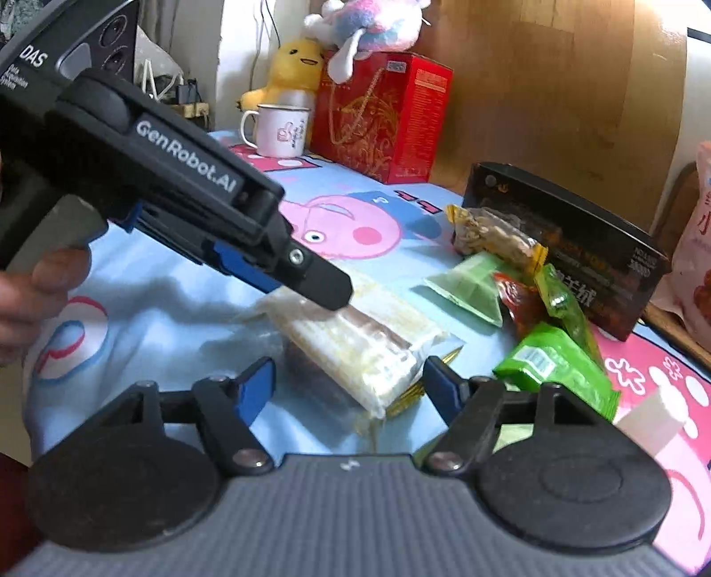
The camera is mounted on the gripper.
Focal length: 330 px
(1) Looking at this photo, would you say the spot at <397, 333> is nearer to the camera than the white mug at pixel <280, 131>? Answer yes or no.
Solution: yes
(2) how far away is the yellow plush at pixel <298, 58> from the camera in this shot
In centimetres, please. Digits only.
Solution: 44.9
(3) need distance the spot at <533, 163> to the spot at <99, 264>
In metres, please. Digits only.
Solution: 0.489
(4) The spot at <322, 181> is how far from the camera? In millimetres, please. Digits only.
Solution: 393
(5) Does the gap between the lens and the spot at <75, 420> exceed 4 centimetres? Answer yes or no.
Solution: yes
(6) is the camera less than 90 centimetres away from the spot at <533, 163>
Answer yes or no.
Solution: yes
